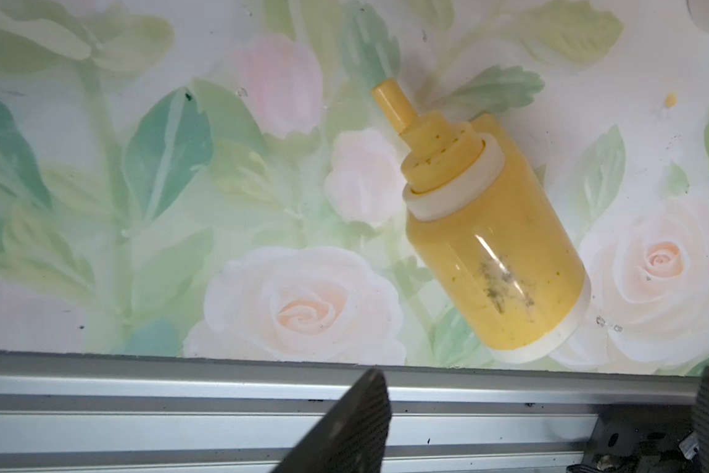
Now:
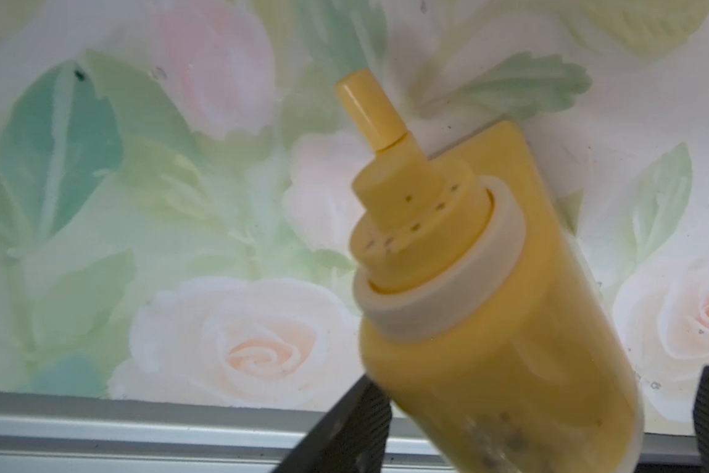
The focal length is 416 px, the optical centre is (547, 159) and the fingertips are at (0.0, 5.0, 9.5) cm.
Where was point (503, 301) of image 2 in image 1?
[495, 190]
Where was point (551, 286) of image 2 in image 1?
[523, 185]
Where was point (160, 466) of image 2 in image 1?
[217, 421]
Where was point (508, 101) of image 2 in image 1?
[486, 101]
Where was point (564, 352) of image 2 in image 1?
[533, 224]
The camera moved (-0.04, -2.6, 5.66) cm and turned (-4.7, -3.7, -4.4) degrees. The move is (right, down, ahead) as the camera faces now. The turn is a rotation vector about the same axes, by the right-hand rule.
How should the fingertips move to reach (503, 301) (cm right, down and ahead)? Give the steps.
In image 1: (495, 190)
Lens distortion: small
With the camera's turn undone = (495, 190) rotated by (4.7, 3.7, 4.4) degrees = (521, 153)
Parallax in y = 153 - 301 = -148 px
Pixels from centre = 153 - 159 = -6 px
Depth = (focal length * move down - pixels from centre * move ahead) / parallax = (416 * (-2.6) - (-6) * 5.66) / (-148) = (-1081.6 - (-33.96)) / (-148) = -1047.64 / (-148) = 7.1 cm
Right of the camera = (x - centre x) * depth / focal length = (503 - 547) * 7.1 / 416 = -0.8 cm
Down from the camera = (y - centre y) * depth / focal length = (301 - 159) * 7.1 / 416 = 2.4 cm
Offset = (right, down, depth) - fingertips = (-0.8, 2.4, 7.1) - (0.0, 5.0, 9.5) = (-0.8, -2.6, -2.4) cm
Would the fingertips close on that exact spot? no
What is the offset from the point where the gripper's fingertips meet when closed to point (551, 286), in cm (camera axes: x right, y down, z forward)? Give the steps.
In image 1: (523, 185)
Lens distortion: small
With the camera's turn undone = (523, 185) rotated by (4.7, 3.7, 4.4) degrees = (549, 150)
Parallax in y = 150 - 286 = -136 px
Pixels from centre = 150 - 159 = -9 px
Depth = (focal length * move down - pixels from centre * move ahead) / parallax = (416 * (-2.6) - (-9) * 5.66) / (-136) = (-1081.6 - (-50.94)) / (-136) = -1030.66 / (-136) = 7.6 cm
Right of the camera = (x - centre x) * depth / focal length = (551 - 547) * 7.6 / 416 = 0.1 cm
Down from the camera = (y - centre y) * depth / focal length = (286 - 159) * 7.6 / 416 = 2.3 cm
Offset = (right, down, depth) - fingertips = (0.1, 2.3, 7.6) - (0.0, 5.0, 9.5) = (0.1, -2.7, -1.9) cm
Would the fingertips close on that exact spot? no
